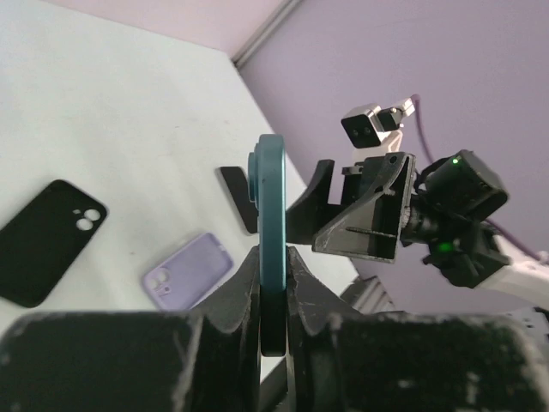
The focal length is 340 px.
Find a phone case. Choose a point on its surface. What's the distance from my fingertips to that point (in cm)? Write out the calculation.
Where the fingertips would meet: at (273, 248), depth ≈ 14.9 cm
Phone case: at (45, 238), depth ≈ 37.3 cm
Forward = object depth - fingertip depth = 37.3 - 14.9 = 22.4 cm
Right of the fingertips ≈ -25.9 cm
Down from the fingertips ≈ 1.5 cm
Total distance = √(forward² + right² + down²) = √(22.4² + (-25.9)² + 1.5²) = 34.3 cm
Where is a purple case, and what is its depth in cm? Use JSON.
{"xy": [180, 281], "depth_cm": 47.6}
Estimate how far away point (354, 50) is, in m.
0.81
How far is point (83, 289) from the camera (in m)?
0.38
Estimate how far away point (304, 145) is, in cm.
92.8
